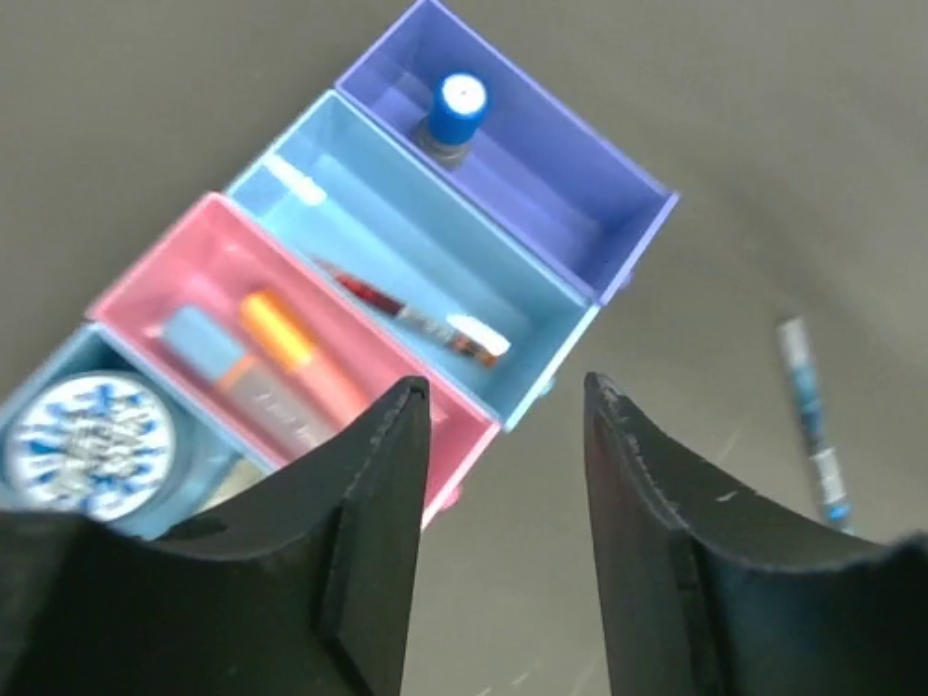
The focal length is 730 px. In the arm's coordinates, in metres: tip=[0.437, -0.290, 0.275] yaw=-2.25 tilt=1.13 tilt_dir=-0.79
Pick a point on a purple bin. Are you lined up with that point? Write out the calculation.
Purple bin: pixel (540, 172)
Going straight down, the gripper lands at: (401, 446)
Gap right in the picture ≈ 0.075 m
Gap up in the picture ≈ 0.158 m
Picture right, in the arm's axes = (cos(yaw), sin(yaw)) = (cos(-2.25), sin(-2.25)) = (-0.628, -0.778)
Picture up, in the arm's axes = (-sin(yaw), cos(yaw)) = (0.778, -0.628)
Move = gap right × picture right + gap up × picture up = 0.075 × (-0.628, -0.778) + 0.158 × (0.778, -0.628) = (0.076, -0.158) m
Goal = tip + move = (0.437, -0.290) + (0.076, -0.158) = (0.513, -0.448) m
Distance to move = √(0.076² + (-0.158)²) = 0.175 m
Lined up (within 0.02 m)? 0.175 ≥ 0.02, so no
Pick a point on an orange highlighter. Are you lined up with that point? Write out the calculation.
Orange highlighter: pixel (268, 321)
Going straight down, the gripper lands at: (401, 446)
Gap right in the picture ≈ -0.071 m
Gap up in the picture ≈ 0.059 m
Picture right, in the arm's axes = (cos(yaw), sin(yaw)) = (cos(-2.25), sin(-2.25)) = (-0.628, -0.778)
Picture up, in the arm's axes = (-sin(yaw), cos(yaw)) = (0.778, -0.628)
Move = gap right × picture right + gap up × picture up = -0.071 × (-0.628, -0.778) + 0.059 × (0.778, -0.628) = (0.090, 0.018) m
Goal = tip + move = (0.437, -0.290) + (0.090, 0.018) = (0.527, -0.272) m
Distance to move = √(0.090² + 0.018²) = 0.092 m
Lined up (within 0.02 m)? 0.092 ≥ 0.02, so no
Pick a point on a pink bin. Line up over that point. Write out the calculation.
Pink bin: pixel (214, 259)
Going straight down, the gripper lands at: (401, 446)
Gap right in the picture ≈ -0.100 m
Gap up in the picture ≈ 0.092 m
Picture right, in the arm's axes = (cos(yaw), sin(yaw)) = (cos(-2.25), sin(-2.25)) = (-0.628, -0.778)
Picture up, in the arm's axes = (-sin(yaw), cos(yaw)) = (0.778, -0.628)
Move = gap right × picture right + gap up × picture up = -0.100 × (-0.628, -0.778) + 0.092 × (0.778, -0.628) = (0.134, 0.020) m
Goal = tip + move = (0.437, -0.290) + (0.134, 0.020) = (0.571, -0.270) m
Distance to move = √(0.134² + 0.020²) = 0.135 m
Lined up before the move (within 0.02 m)? 0.135 ≥ 0.02, so no
